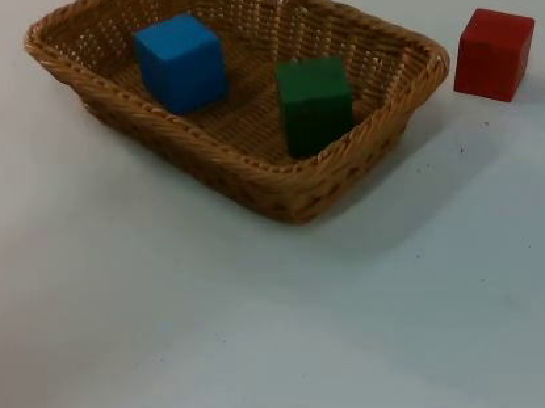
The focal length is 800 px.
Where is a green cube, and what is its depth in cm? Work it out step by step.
Pixel: (315, 95)
Edges: (282, 112), (352, 102)
Apparent size = √((352 - 282)² + (112 - 102)²) = 71 px
True size ≈ 5.0 cm
Depth = focal length · true size / apparent size = 800 · 5.0 / 71 = 56.3 cm
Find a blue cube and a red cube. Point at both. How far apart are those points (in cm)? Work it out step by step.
Blue cube: at (179, 51), depth ≈ 60.1 cm
Red cube: at (494, 46), depth ≈ 62.1 cm
Gap across the image ≈ 24.0 cm
Depth gap = 62.1 - 60.1 = 2.0 cm
Distance = √(gap across the image² + depth gap²) = √(24.0² + 2.0²) = 24.1 cm
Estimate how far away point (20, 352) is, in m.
0.493
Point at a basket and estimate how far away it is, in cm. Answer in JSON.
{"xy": [269, 22], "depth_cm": 67.1}
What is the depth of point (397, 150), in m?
0.616
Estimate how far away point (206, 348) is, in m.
0.492
